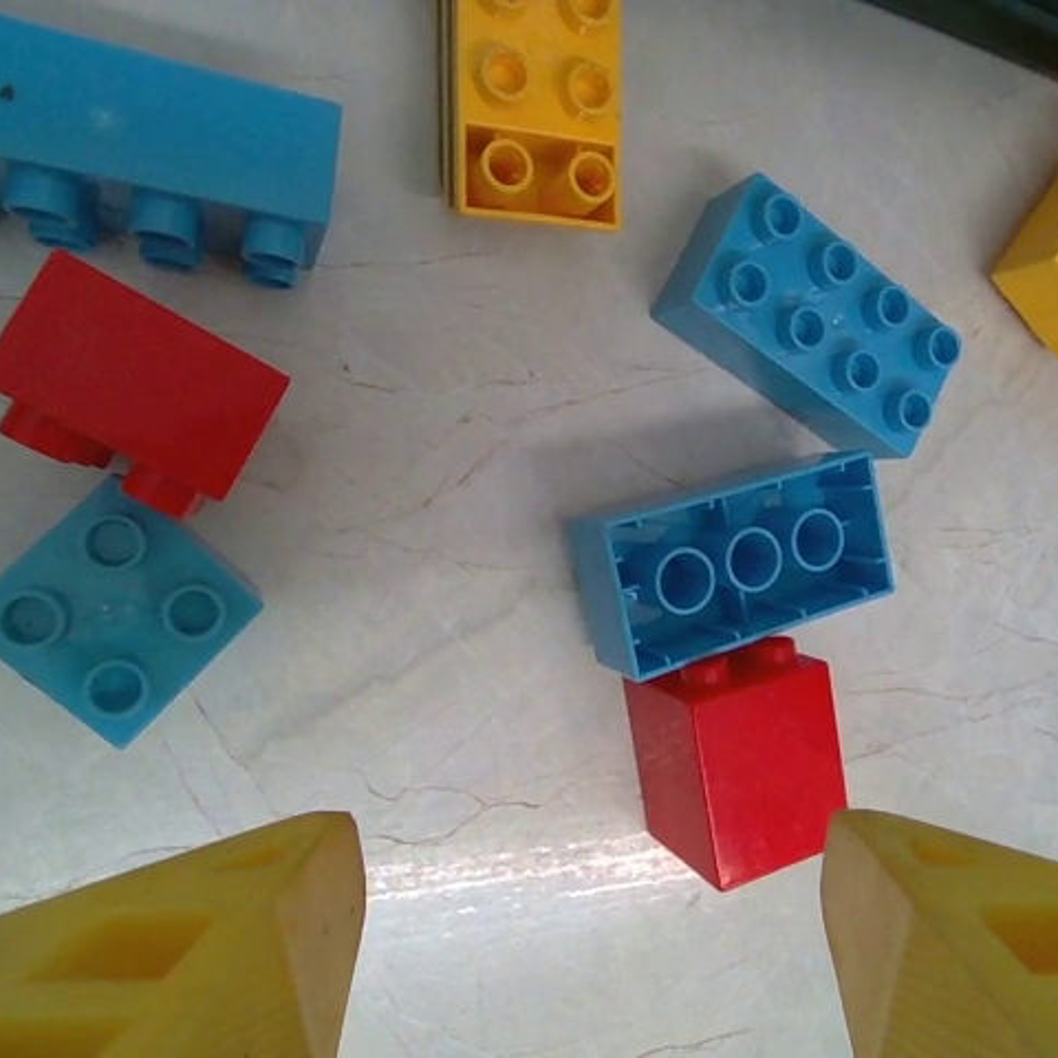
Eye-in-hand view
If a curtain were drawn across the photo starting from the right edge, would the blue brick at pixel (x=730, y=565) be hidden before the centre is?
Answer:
yes
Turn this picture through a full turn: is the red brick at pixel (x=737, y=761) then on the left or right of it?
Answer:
right
